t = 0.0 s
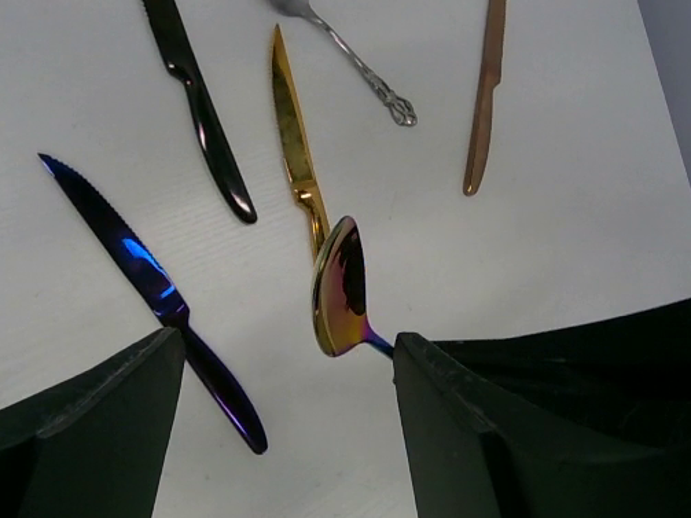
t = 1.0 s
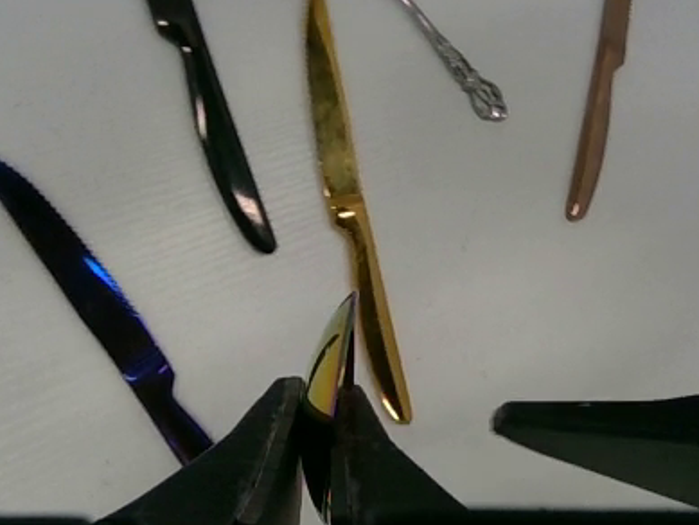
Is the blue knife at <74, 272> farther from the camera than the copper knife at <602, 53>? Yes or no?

No

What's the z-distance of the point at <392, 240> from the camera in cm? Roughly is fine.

34 cm, roughly.

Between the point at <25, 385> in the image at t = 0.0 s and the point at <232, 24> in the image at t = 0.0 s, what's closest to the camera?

The point at <25, 385> in the image at t = 0.0 s, it seems.

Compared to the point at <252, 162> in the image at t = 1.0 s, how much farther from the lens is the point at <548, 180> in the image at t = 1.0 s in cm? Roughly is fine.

My estimate is 8 cm.

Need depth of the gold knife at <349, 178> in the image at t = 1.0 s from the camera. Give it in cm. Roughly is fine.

About 33 cm.

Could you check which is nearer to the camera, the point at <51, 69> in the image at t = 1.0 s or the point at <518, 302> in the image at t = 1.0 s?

The point at <51, 69> in the image at t = 1.0 s is in front.

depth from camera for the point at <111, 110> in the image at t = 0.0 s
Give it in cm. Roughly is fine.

About 30 cm from the camera.

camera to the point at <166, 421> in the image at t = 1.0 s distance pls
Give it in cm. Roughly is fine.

I'd estimate 28 cm.

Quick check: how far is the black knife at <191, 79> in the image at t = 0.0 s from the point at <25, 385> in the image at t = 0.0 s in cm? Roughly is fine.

About 20 cm.

